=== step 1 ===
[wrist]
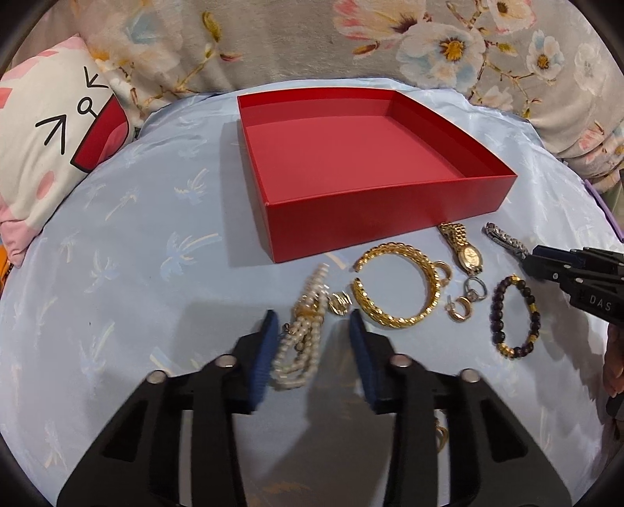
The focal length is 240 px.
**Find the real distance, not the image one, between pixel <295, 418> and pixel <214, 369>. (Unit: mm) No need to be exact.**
about 53 millimeters

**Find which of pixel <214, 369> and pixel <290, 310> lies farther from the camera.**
pixel <290, 310>

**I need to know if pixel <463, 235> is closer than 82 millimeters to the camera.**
no

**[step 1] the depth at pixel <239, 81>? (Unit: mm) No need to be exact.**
about 366 millimeters

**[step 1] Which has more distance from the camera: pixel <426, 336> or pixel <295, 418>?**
pixel <426, 336>

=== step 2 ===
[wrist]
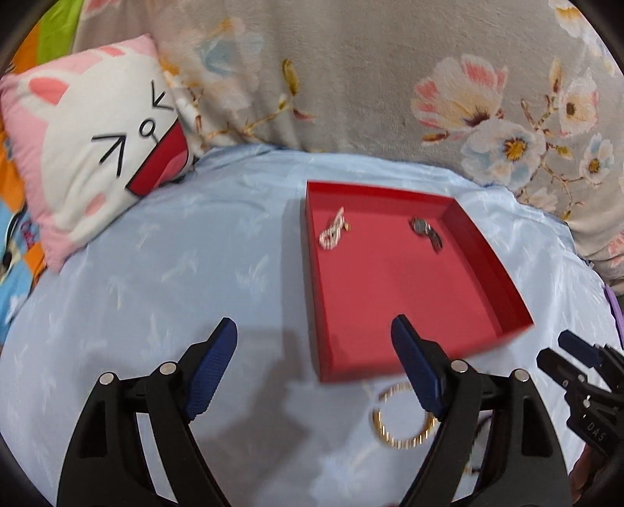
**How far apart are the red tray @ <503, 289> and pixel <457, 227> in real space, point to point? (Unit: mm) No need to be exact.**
about 133 millimeters

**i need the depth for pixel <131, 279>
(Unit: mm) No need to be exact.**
about 218 millimeters

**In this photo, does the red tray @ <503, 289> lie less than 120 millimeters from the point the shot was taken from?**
no

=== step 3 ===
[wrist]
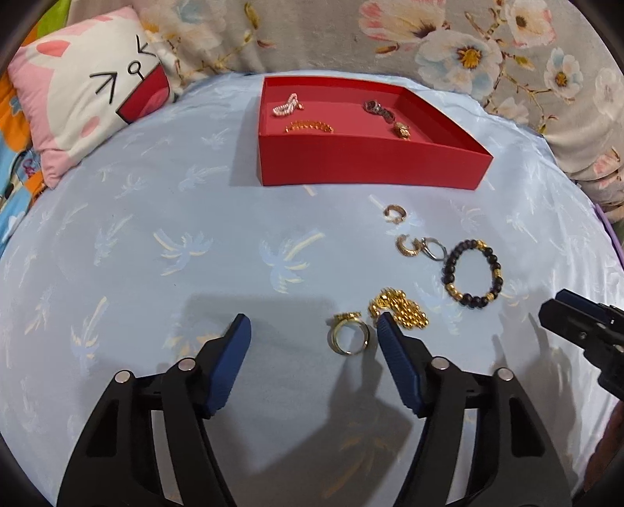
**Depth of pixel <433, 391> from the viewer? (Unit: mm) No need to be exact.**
about 63 millimeters

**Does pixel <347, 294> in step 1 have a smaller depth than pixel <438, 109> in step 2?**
yes

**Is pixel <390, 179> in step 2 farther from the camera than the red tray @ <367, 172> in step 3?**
yes

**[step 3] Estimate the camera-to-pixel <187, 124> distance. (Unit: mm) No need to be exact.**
about 282 millimeters

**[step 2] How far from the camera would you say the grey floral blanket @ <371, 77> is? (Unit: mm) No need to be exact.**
about 317 millimeters

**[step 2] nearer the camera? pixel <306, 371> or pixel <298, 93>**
pixel <306, 371>

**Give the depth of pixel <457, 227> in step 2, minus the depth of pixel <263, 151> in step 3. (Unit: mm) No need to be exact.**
161 millimeters

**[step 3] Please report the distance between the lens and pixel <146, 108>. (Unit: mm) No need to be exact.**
about 338 millimeters

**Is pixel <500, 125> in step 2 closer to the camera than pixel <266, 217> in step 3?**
no

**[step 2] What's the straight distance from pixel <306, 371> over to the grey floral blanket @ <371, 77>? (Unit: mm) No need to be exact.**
about 430 millimeters

